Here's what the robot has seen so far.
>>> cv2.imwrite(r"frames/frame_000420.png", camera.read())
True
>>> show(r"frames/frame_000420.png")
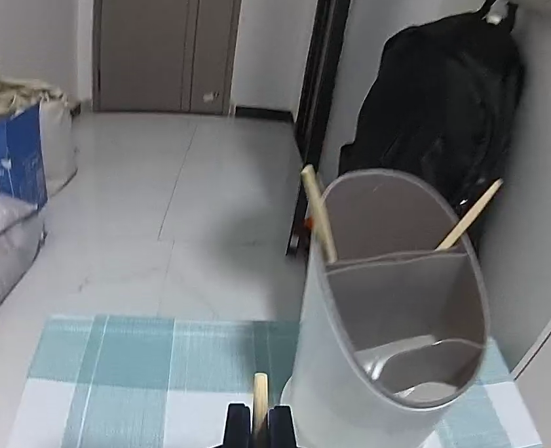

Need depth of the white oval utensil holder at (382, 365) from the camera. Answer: 0.191 m.
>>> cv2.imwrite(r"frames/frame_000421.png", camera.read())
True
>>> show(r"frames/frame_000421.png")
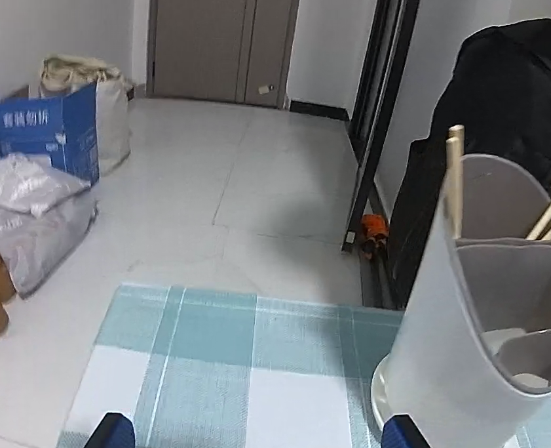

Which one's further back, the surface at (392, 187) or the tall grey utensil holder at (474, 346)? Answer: The surface at (392, 187).
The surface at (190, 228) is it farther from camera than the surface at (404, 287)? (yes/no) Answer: Yes.
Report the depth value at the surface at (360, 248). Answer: 1.150 m.
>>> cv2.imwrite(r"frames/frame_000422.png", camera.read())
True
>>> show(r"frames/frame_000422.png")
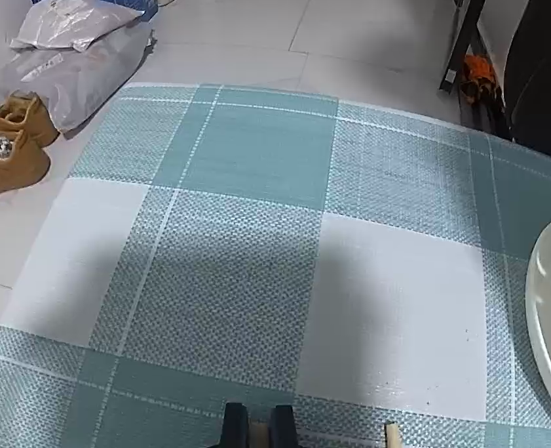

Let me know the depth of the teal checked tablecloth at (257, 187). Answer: 0.169 m.
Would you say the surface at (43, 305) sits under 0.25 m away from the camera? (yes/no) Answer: Yes.
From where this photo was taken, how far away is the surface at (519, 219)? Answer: 0.170 m.
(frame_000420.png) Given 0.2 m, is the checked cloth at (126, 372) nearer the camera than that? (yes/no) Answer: No.
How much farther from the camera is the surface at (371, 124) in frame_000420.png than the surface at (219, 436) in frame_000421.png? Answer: 0.332 m.
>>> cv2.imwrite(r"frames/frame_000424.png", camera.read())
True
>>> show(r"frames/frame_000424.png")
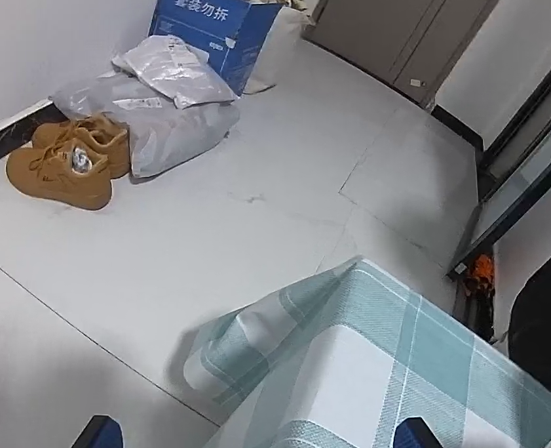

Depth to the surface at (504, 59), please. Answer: 1.898 m.
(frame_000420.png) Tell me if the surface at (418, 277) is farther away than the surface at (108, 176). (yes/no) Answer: No.
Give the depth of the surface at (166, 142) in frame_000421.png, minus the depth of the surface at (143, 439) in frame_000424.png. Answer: 1.244 m.
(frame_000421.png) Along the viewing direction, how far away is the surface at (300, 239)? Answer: 1.207 m.
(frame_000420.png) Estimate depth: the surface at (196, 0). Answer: 2.063 m.
